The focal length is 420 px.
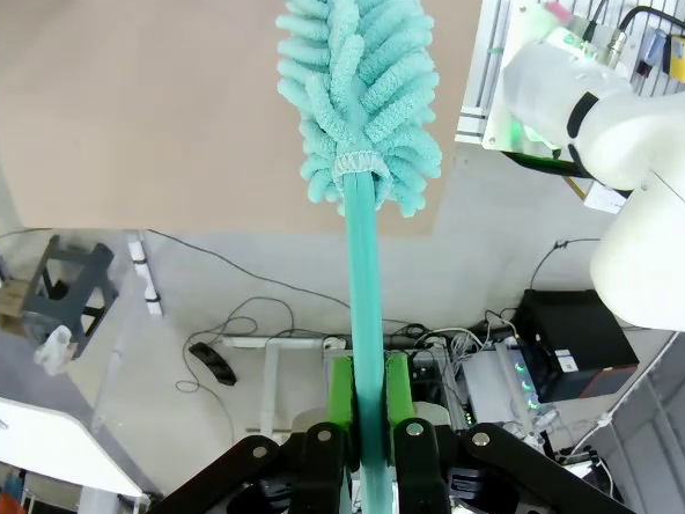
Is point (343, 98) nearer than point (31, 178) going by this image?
Yes

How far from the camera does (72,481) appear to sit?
1.205m

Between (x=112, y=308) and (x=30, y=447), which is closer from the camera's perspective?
(x=30, y=447)

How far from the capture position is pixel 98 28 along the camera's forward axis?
1.143 ft

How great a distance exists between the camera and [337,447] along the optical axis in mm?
98

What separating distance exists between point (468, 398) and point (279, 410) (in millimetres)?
1126

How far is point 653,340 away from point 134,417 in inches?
144.67

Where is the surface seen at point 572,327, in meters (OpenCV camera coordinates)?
(1.044, 0.317, 1.702)

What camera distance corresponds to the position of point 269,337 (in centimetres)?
198.7

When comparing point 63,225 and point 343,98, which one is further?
point 63,225

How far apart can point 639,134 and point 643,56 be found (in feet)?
1.081

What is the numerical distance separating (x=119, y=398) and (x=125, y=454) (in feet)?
3.407

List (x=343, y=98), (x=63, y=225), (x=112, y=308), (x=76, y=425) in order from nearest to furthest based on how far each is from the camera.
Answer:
1. (x=343, y=98)
2. (x=63, y=225)
3. (x=76, y=425)
4. (x=112, y=308)

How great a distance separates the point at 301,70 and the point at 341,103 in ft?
0.070

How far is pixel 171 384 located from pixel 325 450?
2499mm

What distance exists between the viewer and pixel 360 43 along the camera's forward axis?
12.7cm

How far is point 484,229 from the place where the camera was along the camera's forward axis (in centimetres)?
164.1

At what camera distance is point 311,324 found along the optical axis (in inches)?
77.01

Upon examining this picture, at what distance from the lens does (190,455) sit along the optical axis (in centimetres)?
293.9

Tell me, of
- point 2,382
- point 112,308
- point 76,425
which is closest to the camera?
point 76,425

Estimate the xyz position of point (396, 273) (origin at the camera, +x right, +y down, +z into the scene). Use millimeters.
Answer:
(227, 71, 1767)

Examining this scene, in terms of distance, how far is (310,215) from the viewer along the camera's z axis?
1.704 ft

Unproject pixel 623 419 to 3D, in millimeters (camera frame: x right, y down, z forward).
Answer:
(2515, 1454, 2978)
